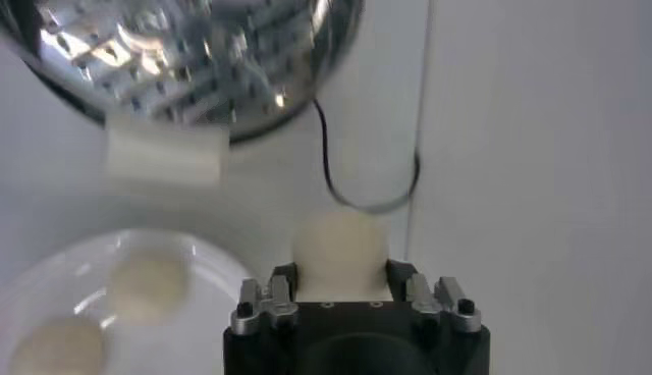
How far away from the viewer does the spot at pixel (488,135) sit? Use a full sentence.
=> Along the camera's viewing axis, the spot at pixel (488,135) is 612 mm out.
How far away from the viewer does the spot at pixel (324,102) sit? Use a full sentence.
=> Along the camera's viewing axis, the spot at pixel (324,102) is 514 mm out.
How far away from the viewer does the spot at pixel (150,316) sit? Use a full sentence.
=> Along the camera's viewing axis, the spot at pixel (150,316) is 399 mm out.
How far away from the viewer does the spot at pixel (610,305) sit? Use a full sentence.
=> Along the camera's viewing axis, the spot at pixel (610,305) is 668 mm out.
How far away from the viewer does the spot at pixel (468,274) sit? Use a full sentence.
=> Along the camera's viewing axis, the spot at pixel (468,274) is 562 mm out.
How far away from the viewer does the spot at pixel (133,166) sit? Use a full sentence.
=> Along the camera's viewing axis, the spot at pixel (133,166) is 242 mm out.
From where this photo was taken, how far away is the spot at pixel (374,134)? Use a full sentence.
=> The camera depth at the spot at pixel (374,134) is 536 mm.
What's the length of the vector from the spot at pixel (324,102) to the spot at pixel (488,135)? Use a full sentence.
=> From the spot at pixel (324,102) to the spot at pixel (488,135) it is 316 mm.
